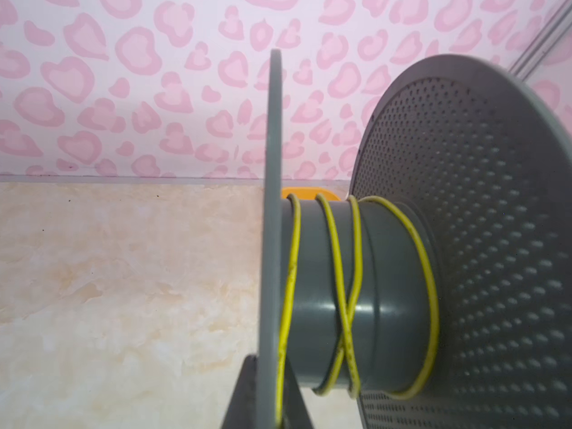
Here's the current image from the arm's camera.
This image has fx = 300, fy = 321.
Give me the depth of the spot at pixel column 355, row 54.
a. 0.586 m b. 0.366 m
a
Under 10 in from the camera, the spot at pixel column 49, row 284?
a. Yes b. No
b
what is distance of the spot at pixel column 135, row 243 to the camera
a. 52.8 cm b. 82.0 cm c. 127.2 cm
a
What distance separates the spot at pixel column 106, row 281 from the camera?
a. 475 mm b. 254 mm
a
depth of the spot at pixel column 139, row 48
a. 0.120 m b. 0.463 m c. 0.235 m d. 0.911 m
b
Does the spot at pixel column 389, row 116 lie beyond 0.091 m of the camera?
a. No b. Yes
b
